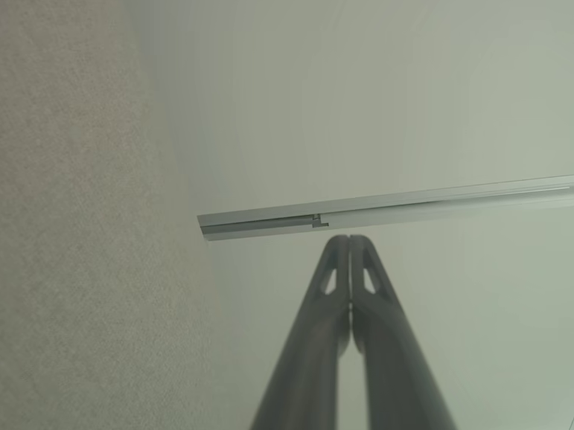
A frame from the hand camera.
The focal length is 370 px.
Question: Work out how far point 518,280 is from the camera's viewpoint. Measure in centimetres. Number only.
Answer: 83.0

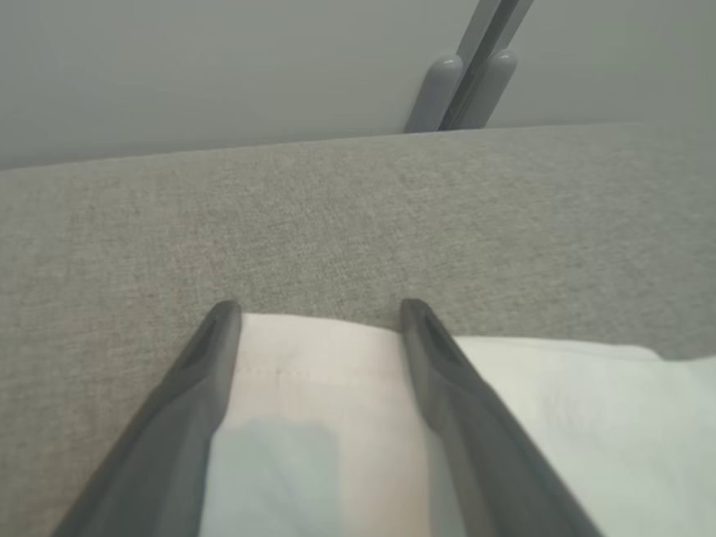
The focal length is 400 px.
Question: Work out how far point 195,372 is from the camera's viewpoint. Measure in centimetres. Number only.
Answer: 7.8

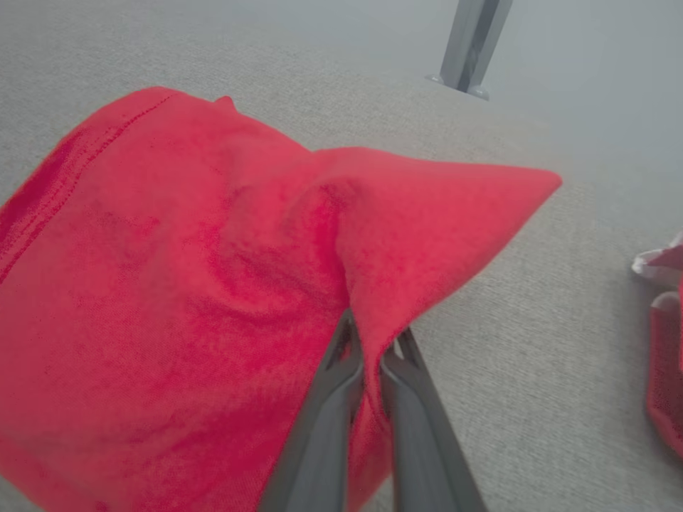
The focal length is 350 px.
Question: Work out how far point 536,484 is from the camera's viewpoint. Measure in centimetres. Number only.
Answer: 12.2

